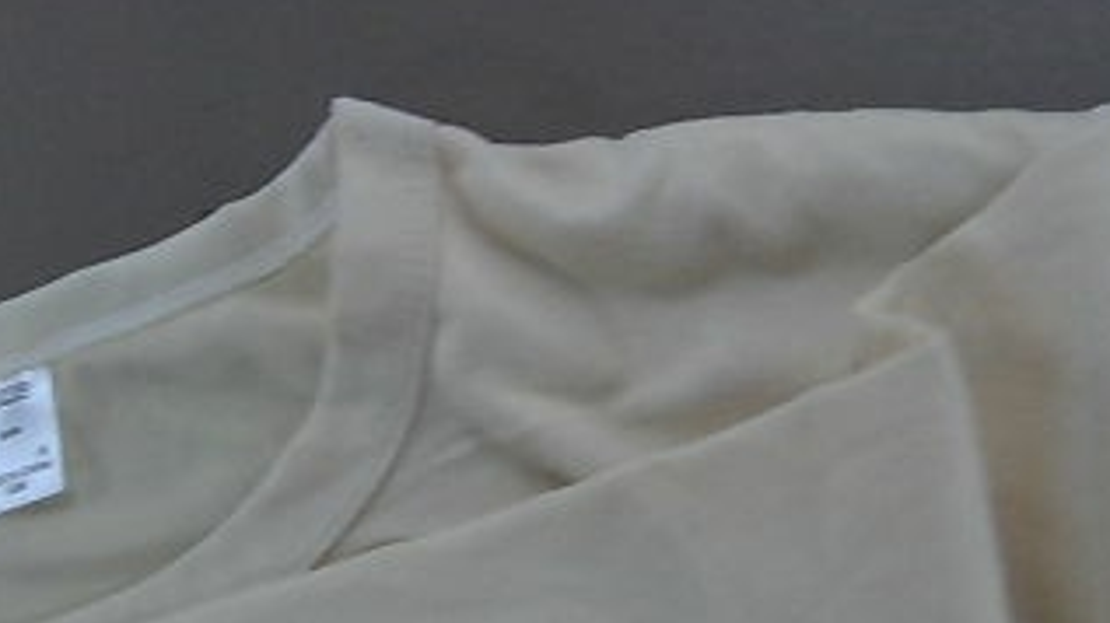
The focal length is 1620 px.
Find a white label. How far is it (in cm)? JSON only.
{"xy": [1, 442], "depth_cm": 31.4}
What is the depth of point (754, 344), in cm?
26.7
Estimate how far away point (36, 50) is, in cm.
33.6
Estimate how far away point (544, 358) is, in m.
0.28
